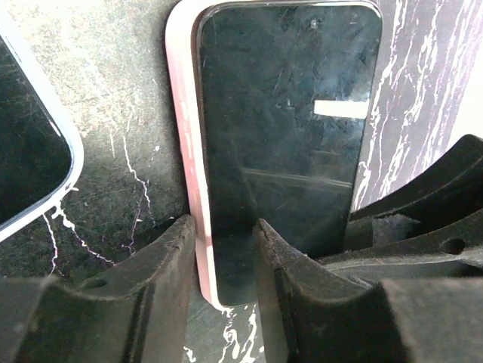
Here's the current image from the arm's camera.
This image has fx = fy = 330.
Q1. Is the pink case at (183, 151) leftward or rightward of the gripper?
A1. left

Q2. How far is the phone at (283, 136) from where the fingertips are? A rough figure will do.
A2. approximately 0.05 m

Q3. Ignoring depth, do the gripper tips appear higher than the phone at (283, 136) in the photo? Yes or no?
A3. no

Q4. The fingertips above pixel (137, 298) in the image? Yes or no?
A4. yes

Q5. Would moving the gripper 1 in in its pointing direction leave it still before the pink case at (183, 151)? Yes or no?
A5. no

